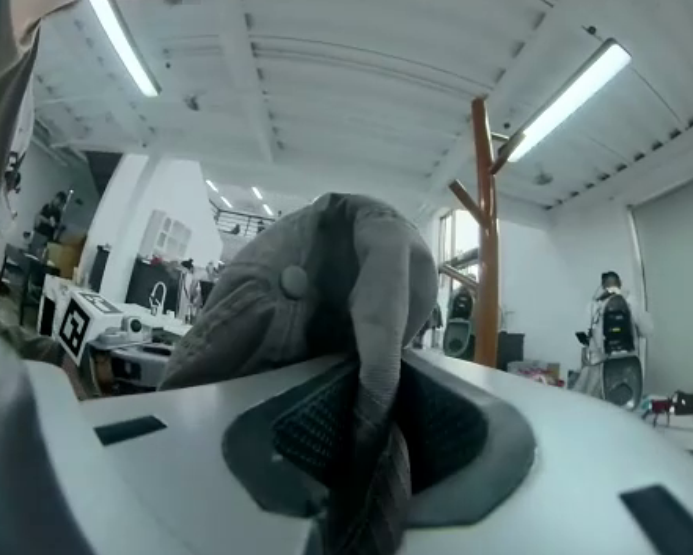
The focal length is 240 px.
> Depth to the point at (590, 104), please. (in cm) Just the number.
94.2
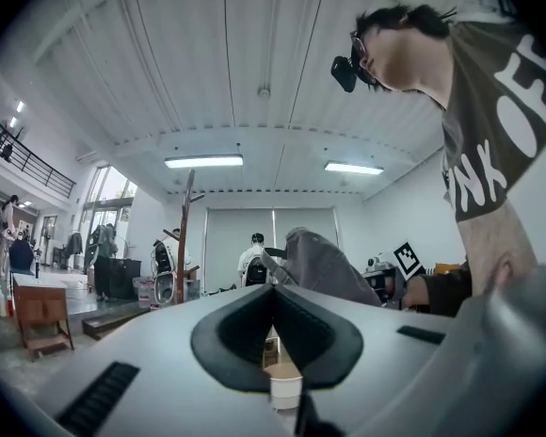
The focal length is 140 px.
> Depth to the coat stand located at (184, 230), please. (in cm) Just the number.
66.1
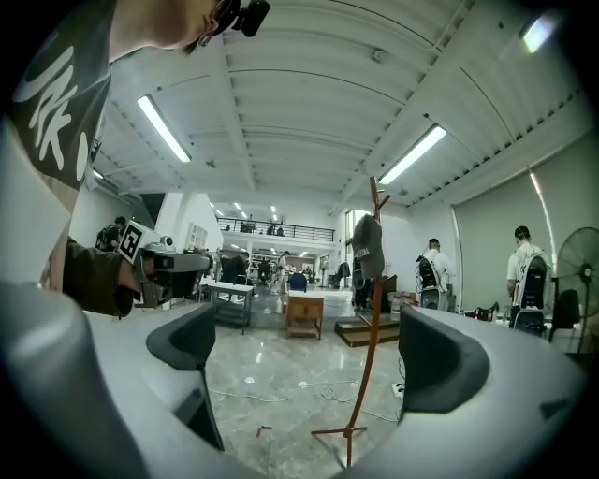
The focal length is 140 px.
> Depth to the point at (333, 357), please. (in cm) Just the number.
159.5
